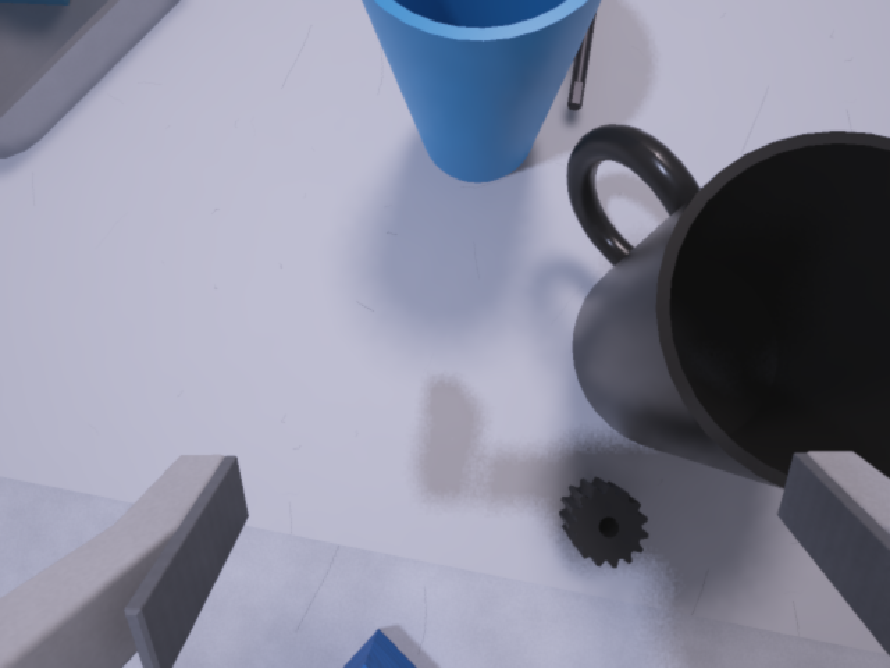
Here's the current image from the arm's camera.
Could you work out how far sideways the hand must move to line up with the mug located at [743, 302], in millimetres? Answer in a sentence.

The off-center distance of the mug located at [743, 302] from the gripper centerline is 106mm right.

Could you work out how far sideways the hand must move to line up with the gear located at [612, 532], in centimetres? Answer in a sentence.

Laterally, the gear located at [612, 532] lies away from the gripper tips by 4.7cm right.

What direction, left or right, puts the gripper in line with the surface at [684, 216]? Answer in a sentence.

To bring the tool in line with the surface at [684, 216], nudge it right.

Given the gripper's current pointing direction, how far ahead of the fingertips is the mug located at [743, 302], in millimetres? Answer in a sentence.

To be level with the mug located at [743, 302], the gripper must still advance 125mm.

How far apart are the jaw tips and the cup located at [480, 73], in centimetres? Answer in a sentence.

Measured from the fingertips, the cup located at [480, 73] is 10.1cm away.

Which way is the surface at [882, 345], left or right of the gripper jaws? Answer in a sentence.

For alignment with the surface at [882, 345], the direction of travel is right.

